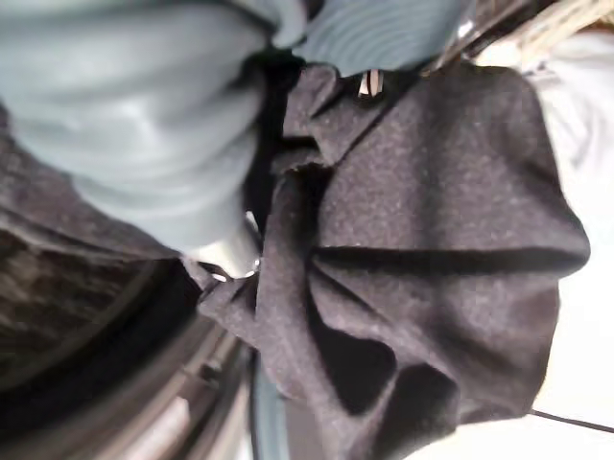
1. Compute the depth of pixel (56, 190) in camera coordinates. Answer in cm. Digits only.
8.1
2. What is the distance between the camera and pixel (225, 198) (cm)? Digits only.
7.2
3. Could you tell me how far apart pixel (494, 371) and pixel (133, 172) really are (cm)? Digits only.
9.8
